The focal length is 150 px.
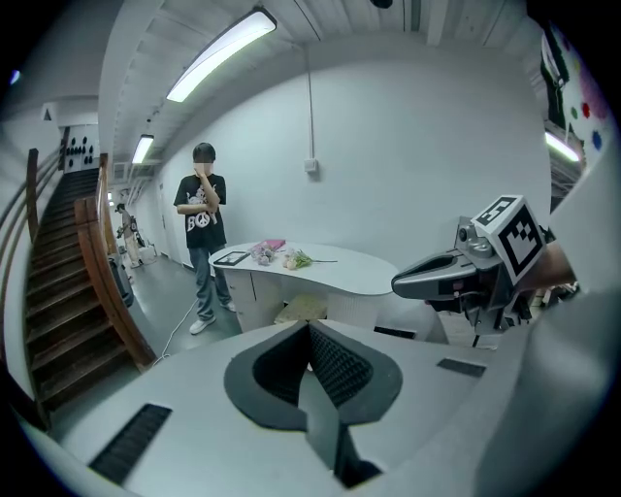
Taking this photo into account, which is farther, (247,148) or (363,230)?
(247,148)

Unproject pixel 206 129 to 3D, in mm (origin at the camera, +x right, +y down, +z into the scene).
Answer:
(-1296, -1523, 1334)

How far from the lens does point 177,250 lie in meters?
2.607

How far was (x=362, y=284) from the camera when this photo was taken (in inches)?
21.58

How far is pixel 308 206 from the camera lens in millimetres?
1064

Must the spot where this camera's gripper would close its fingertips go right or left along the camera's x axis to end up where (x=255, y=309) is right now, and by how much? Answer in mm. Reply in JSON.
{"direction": "left", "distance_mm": 358}

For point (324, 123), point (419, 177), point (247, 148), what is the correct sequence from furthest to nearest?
point (247, 148) → point (324, 123) → point (419, 177)

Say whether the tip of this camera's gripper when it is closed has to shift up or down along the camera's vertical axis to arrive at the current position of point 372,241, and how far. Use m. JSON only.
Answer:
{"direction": "up", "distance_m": 0.103}

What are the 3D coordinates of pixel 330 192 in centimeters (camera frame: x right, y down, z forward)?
(15.5, -38.7, 97.0)

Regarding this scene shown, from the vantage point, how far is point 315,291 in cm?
127.1

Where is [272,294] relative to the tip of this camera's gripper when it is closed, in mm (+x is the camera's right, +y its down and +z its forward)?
(-254, 264, 862)

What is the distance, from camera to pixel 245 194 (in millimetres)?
1297

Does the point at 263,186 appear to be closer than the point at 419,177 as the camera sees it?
No

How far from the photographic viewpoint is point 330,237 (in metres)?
1.051

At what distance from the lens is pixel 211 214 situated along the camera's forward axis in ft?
3.592

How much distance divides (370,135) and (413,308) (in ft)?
4.102

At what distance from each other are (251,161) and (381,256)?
4.391 feet

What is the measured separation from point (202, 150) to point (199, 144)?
11.1cm

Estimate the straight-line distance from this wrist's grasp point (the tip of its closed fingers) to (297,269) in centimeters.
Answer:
59.4

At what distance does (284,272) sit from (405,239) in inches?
30.15

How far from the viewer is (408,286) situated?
0.490 feet

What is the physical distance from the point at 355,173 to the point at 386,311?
1.038 meters

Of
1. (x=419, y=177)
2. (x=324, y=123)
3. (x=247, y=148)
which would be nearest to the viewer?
(x=419, y=177)

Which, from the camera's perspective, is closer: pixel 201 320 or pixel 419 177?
pixel 419 177

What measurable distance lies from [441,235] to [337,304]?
779 mm

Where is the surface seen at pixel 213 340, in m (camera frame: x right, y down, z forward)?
(-0.839, 0.821, 1.056)

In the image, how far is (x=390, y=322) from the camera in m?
1.027
